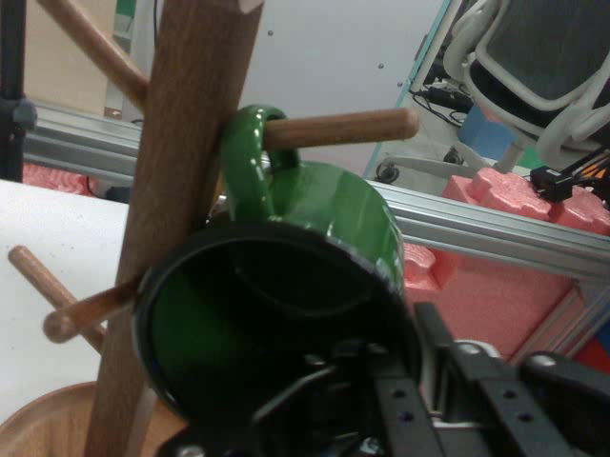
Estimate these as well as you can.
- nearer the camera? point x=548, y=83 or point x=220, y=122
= point x=220, y=122
